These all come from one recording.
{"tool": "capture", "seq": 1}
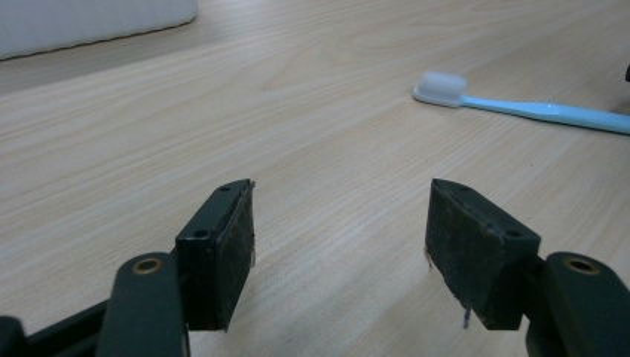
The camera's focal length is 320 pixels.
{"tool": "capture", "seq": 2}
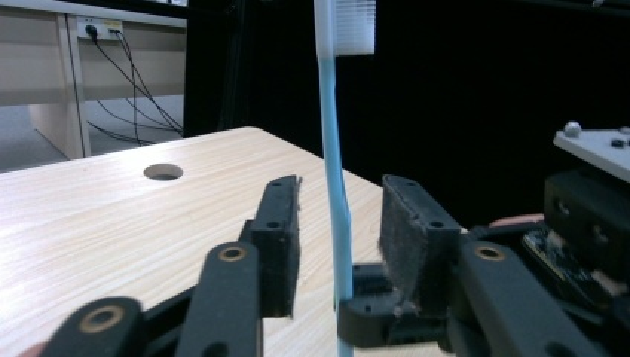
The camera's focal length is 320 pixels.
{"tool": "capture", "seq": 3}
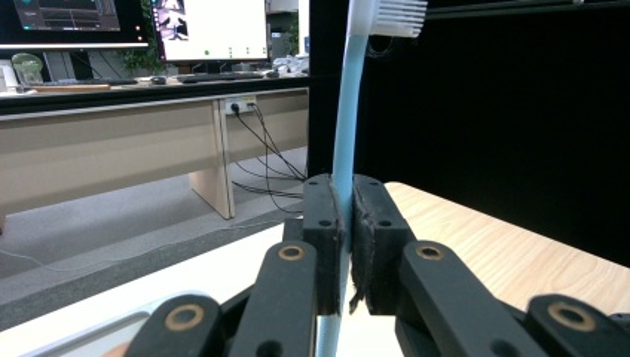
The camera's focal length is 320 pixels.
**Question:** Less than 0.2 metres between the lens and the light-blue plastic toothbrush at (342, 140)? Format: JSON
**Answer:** {"result": true}

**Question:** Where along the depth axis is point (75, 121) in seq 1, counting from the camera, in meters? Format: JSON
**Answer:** {"result_m": 0.157}

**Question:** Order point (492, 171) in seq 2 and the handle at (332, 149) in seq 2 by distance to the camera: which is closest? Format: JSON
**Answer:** {"result": "handle at (332, 149) in seq 2"}

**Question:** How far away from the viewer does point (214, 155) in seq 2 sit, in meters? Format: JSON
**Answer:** {"result_m": 0.513}

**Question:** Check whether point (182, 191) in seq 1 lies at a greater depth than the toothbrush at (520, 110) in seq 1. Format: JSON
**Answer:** {"result": false}

